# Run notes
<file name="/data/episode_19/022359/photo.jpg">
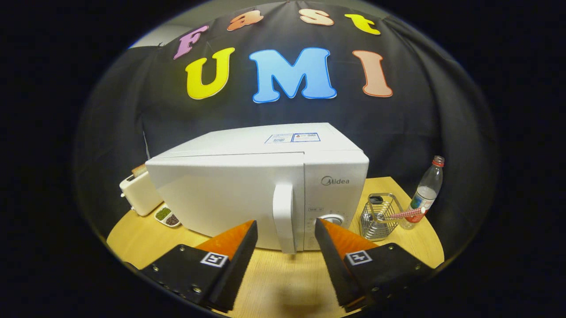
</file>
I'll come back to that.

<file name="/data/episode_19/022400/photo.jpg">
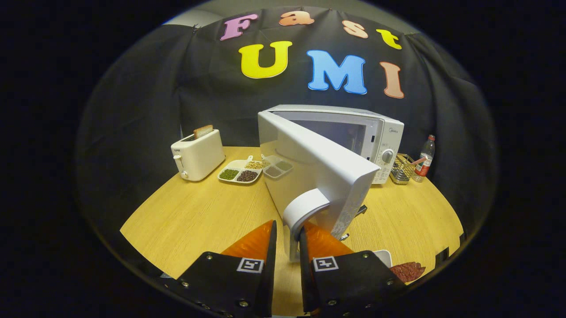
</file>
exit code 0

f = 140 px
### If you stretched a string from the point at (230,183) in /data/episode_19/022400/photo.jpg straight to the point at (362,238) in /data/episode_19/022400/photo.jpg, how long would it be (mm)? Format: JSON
{"answer_mm": 427}

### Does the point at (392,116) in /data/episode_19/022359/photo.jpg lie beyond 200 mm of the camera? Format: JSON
{"answer": true}

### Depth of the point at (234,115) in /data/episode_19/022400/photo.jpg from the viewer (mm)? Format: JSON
{"answer_mm": 763}

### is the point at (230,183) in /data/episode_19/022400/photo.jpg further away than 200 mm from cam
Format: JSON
{"answer": true}

